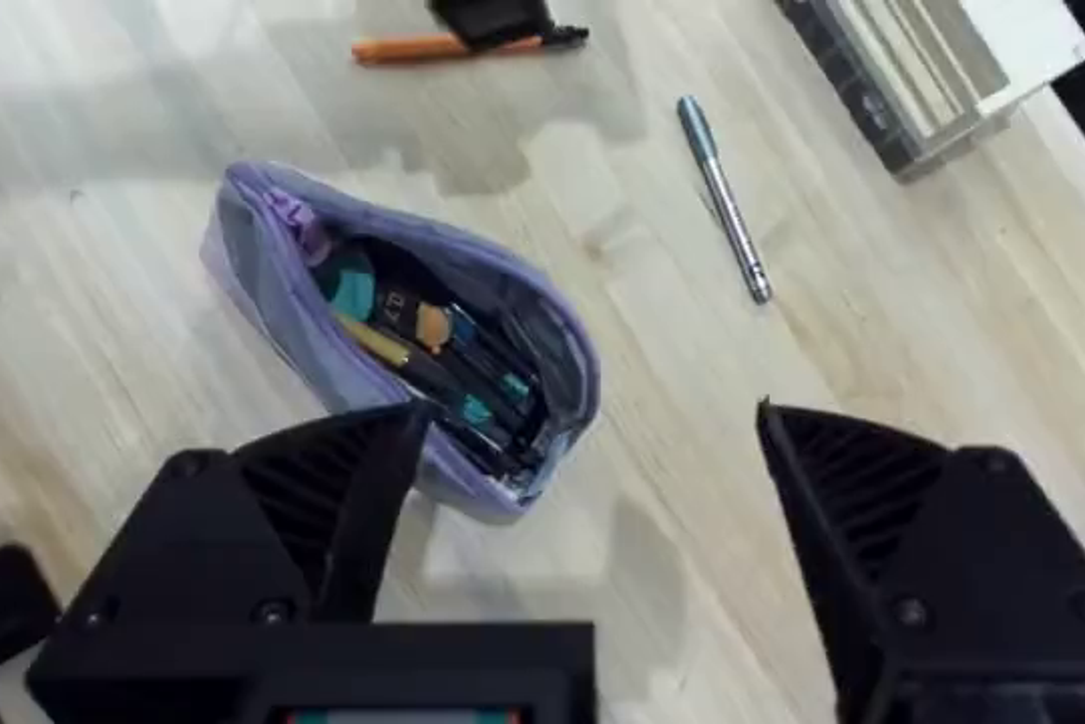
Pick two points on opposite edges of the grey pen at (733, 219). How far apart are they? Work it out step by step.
Actual size ≈ 14.3 cm
Edges: (683, 97), (766, 300)
Size in pixels = √((766 − 683)² + (300 − 97)²) = 219 px
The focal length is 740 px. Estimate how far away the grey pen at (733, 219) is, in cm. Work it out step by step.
Distance = focal length × actual size ÷ size in pixels = 740 × 14.3 ÷ 219 = 48.3 cm
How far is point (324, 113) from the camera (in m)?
0.425
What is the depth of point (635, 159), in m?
0.469
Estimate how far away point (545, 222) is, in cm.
44.5
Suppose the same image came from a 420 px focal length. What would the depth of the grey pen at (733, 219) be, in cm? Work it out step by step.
Distance = focal length × actual size ÷ size in pixels = 420 × 14.3 ÷ 219 = 27.4 cm
